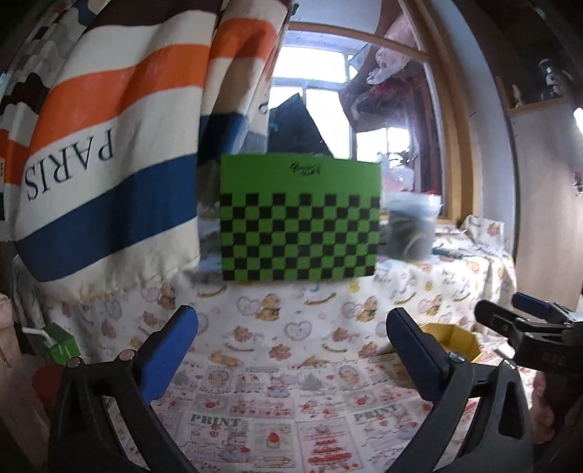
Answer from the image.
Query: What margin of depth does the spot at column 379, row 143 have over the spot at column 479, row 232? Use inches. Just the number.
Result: 45.8
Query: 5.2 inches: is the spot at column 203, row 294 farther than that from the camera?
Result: yes
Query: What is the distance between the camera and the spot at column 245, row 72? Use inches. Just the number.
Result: 8.1
